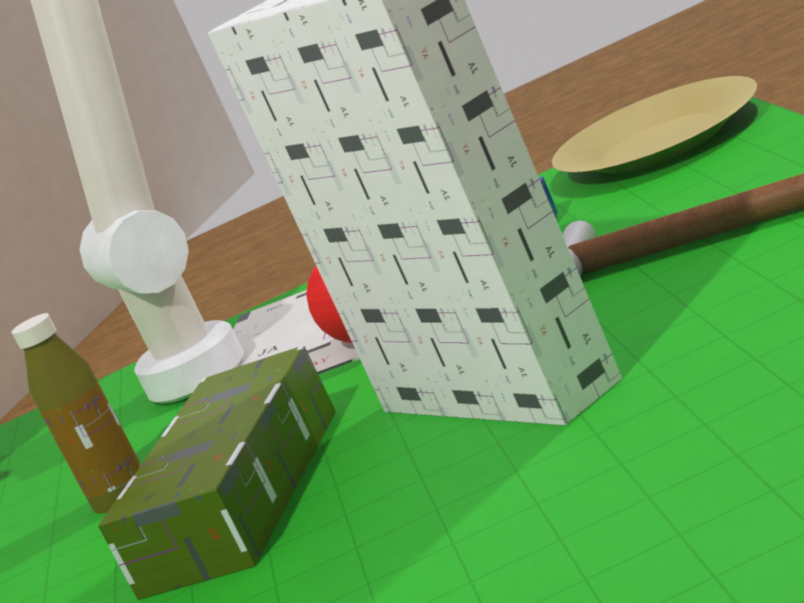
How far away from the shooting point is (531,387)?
105.8 centimetres

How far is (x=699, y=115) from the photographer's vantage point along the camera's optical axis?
156.8 cm

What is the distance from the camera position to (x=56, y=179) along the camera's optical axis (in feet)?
17.600

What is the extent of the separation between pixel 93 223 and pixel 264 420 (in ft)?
1.187

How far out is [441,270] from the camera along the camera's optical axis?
1.064 meters

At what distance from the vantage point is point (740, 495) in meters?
0.877

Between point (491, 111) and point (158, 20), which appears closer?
point (491, 111)

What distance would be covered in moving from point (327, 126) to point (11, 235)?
415.8cm

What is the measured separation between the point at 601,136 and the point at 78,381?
24.17 inches

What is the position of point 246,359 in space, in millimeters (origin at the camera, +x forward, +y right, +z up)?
(1460, -136, -51)

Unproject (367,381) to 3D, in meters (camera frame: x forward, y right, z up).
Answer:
(1.284, -0.027, -0.062)

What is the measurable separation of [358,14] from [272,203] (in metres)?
4.964

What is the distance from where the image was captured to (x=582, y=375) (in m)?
1.061

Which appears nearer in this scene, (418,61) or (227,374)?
(418,61)

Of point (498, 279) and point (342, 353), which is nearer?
point (498, 279)

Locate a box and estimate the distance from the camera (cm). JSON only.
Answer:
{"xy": [220, 475], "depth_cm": 105.4}

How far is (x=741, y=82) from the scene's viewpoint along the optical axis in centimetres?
154.9

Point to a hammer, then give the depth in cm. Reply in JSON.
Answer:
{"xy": [681, 225], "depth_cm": 125.3}

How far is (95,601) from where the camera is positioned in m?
1.109
